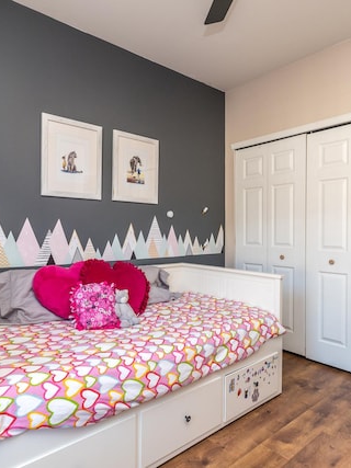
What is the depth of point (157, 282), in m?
2.527
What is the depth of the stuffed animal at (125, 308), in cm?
183.8
